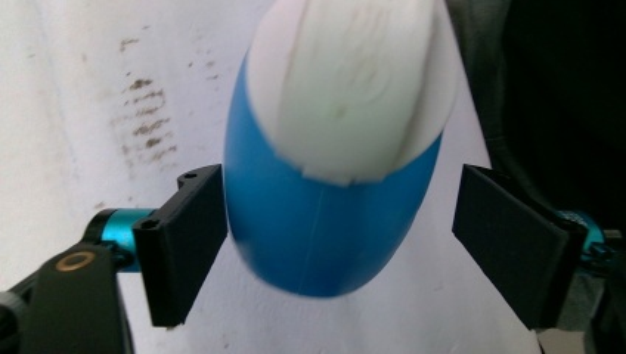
(1) Would you say the point at [130, 193] sits under 10 cm away from the camera?
Solution: No.
(2) Is the point at [539, 64] more than 10 cm from where the picture was taken?
Solution: Yes.
(3) Tell which is farther away: the point at [545, 155] or the point at [158, 204].
Solution: The point at [545, 155].
(4) Would you say the point at [217, 310] or the point at [569, 55] is farther from the camera?
Solution: The point at [569, 55].
(5) How far does the point at [148, 90] lie from the point of view of this shot?
Solution: Around 24 cm.
(6) Between the point at [539, 64] and the point at [158, 204], how far is it?
Solution: Around 35 cm.
